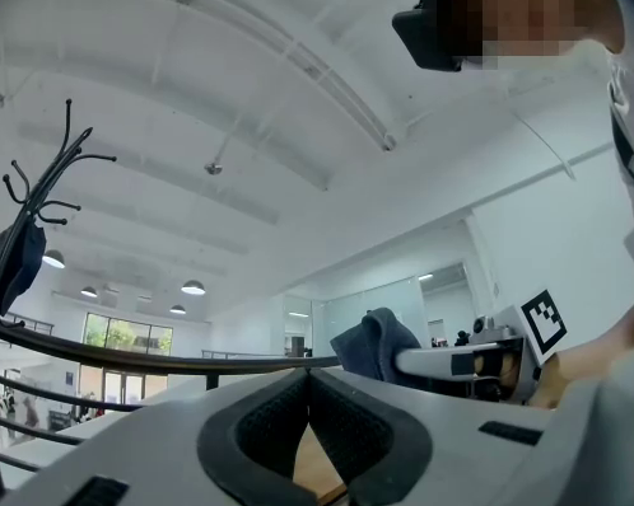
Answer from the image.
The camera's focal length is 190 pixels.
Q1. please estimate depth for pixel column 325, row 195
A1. Estimated at 449.3 cm.

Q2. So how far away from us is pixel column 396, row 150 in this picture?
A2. Depth: 347.3 cm.

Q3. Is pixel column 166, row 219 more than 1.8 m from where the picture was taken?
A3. yes

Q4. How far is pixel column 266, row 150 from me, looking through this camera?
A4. Roughly 340.6 cm from the viewpoint.

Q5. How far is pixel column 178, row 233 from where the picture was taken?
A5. Looks like 476.1 cm.

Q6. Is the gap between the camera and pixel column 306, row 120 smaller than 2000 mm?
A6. no

